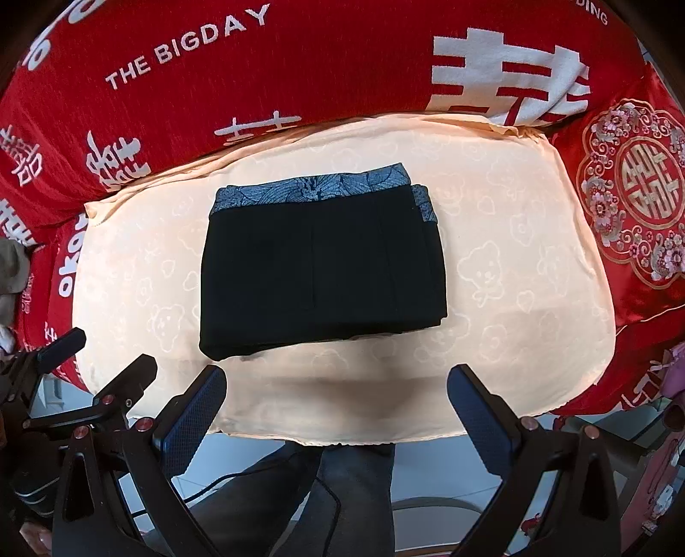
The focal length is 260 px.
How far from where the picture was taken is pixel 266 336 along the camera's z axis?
29.6 centimetres

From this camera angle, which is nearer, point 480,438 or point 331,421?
point 480,438

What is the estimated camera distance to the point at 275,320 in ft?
0.972

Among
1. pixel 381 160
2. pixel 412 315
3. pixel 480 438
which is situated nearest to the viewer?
pixel 480 438

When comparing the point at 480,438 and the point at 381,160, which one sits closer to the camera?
the point at 480,438

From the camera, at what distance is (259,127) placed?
378mm

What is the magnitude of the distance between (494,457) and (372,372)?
0.278m

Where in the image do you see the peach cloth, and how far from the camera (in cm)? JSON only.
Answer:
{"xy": [513, 279], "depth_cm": 32.7}

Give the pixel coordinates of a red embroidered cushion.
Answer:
(633, 193)

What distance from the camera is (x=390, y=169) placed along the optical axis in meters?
0.294

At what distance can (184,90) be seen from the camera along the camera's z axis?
0.270 metres

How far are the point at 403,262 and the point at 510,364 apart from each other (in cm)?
22.7

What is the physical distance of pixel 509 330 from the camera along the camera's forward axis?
0.317 metres

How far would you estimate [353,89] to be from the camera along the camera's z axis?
322 mm

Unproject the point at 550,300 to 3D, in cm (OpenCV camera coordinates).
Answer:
(33.7, 1.2, 31.3)

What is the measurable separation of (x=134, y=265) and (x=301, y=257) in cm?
39.6

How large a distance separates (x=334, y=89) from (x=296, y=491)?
73.3 cm

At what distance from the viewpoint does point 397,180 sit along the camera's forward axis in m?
0.287

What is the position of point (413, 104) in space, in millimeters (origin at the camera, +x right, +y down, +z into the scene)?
(132, -321, 351)
